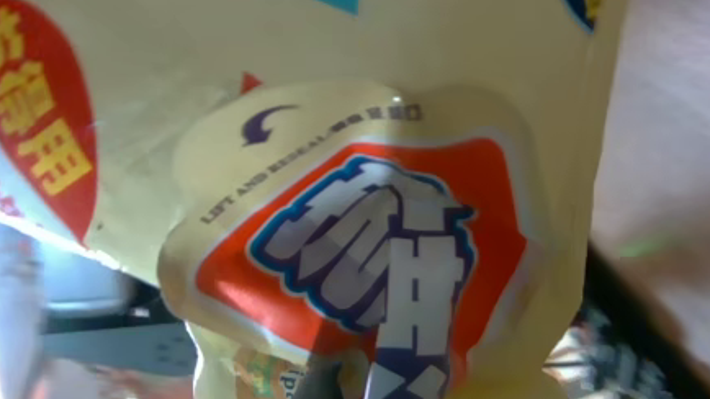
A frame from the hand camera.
i need the depth for the surface at (x=651, y=236)
Options: 24.5 inches | 36.9 inches | 16.3 inches
16.3 inches

i need the depth for the surface at (x=542, y=5)
Options: 3.9 inches | 1.9 inches
3.9 inches

i need the depth for the surface at (x=663, y=380)
Options: 8.4 inches | 17.2 inches
17.2 inches

i need the depth for the surface at (x=601, y=288)
Options: 20.0 inches | 11.8 inches
20.0 inches

i need the depth for the surface at (x=660, y=85)
Options: 13.5 inches | 9.6 inches
13.5 inches

